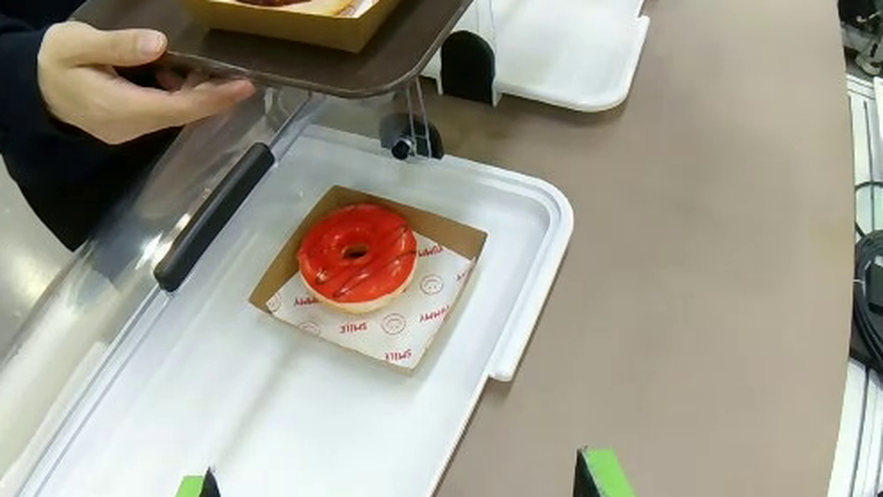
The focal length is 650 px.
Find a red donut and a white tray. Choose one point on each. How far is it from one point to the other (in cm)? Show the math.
Red donut: at (356, 257), depth ≈ 49.4 cm
White tray: at (330, 444), depth ≈ 43.9 cm
Gap across the image ≈ 13.3 cm
Depth gap = 49.4 - 43.9 = 5.5 cm
Total distance = √(gap across the image² + depth gap²) = √(13.3² + 5.5²) = 14.4 cm
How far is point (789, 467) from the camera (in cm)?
38.1
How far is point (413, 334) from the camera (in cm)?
47.7
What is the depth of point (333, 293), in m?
0.476
